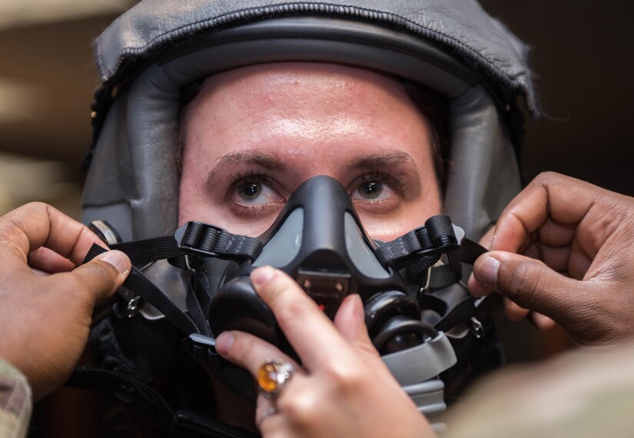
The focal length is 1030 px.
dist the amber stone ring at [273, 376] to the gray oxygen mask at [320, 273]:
9.5 cm
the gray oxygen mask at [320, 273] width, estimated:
12.1 cm
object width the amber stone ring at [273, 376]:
1.9 cm
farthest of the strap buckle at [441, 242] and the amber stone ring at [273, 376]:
The strap buckle
